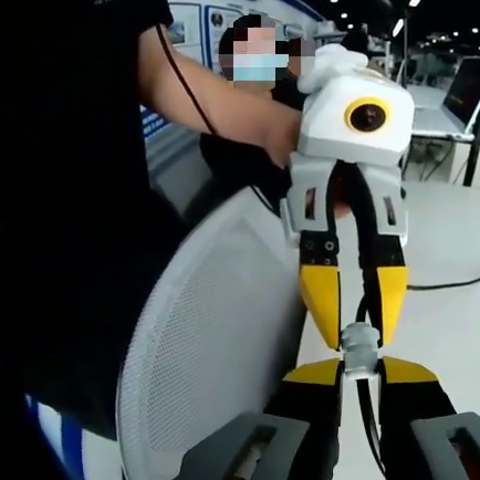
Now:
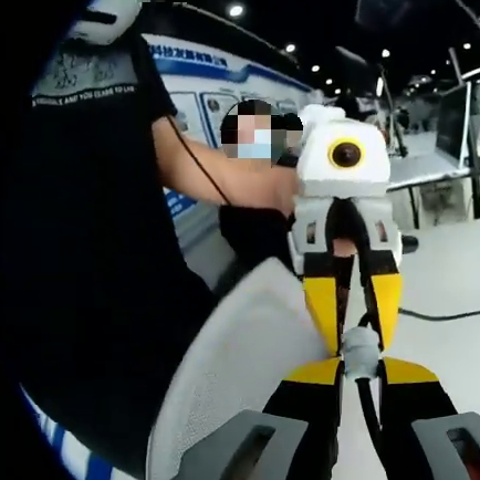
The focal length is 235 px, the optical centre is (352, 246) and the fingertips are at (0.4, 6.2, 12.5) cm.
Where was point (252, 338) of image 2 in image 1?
[222, 276]
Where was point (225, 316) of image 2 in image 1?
[195, 251]
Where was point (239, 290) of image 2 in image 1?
[212, 220]
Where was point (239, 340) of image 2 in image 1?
[209, 275]
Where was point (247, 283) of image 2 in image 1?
[221, 212]
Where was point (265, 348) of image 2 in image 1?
[236, 288]
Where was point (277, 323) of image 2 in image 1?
[250, 258]
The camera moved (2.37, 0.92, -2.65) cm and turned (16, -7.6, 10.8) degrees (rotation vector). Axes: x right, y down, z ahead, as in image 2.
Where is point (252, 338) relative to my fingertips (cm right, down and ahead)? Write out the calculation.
In image 1: (222, 276)
Lens distortion: too large to triangulate
Depth ~ 29.5 cm
Right of the camera ~ -14.2 cm
Down from the camera ~ 13.2 cm
From the fingertips = (right, down, depth) - fingertips = (-14.2, 13.2, 29.5) - (0.4, 6.2, 12.5) = (-14.6, 7.0, 17.0) cm
Would closing now pinch that exact spot? no
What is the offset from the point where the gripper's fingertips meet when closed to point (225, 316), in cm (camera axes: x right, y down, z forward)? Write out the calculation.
In image 1: (195, 251)
Lens distortion: too large to triangulate
Depth ~ 27.6 cm
Right of the camera ~ -17.4 cm
Down from the camera ~ 9.6 cm
From the fingertips = (right, down, depth) - fingertips = (-17.4, 9.6, 27.6) - (0.4, 6.2, 12.5) = (-17.8, 3.4, 15.1) cm
Would closing now pinch that exact spot? no
